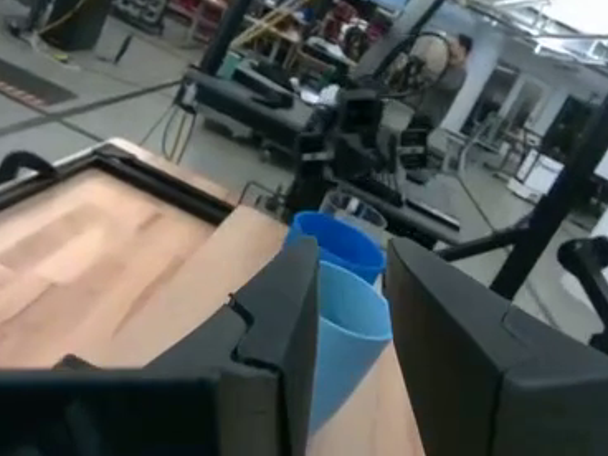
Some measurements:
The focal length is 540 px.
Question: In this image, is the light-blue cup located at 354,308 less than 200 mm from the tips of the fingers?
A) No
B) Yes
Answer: A)

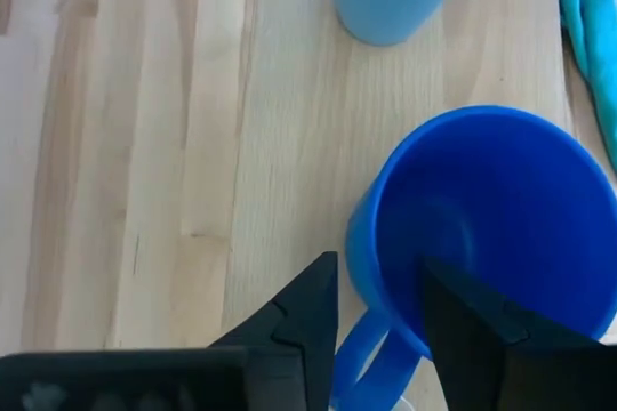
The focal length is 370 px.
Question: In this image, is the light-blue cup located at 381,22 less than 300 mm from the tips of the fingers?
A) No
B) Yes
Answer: B)

